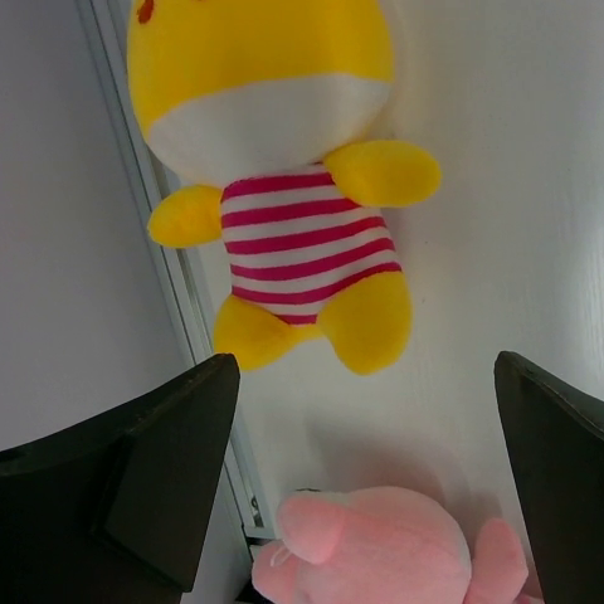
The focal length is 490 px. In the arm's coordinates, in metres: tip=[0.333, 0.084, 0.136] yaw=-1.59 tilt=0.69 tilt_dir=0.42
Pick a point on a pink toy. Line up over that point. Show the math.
Pink toy: at (375, 546)
Spot straight below the gripper: (411, 316)
Offset right in the picture ≈ -0.017 m
Offset up in the picture ≈ -0.118 m
Picture right, in the arm's axes = (cos(yaw), sin(yaw)) = (cos(-1.59), sin(-1.59)) = (-0.019, -1.000)
Picture up, in the arm's axes = (-sin(yaw), cos(yaw)) = (1.000, -0.019)
Move = offset right × picture right + offset up × picture up = -0.017 × (-0.019, -1.000) + (-0.118) × (1.000, -0.019) = (-0.118, 0.019) m
New position = tip + move = (0.333, 0.084) + (-0.118, 0.019) = (0.215, 0.103) m
Distance to move = √((-0.118)² + 0.019²) = 0.120 m
Already lined up (within 0.02 m)? 0.120 ≥ 0.02, so no
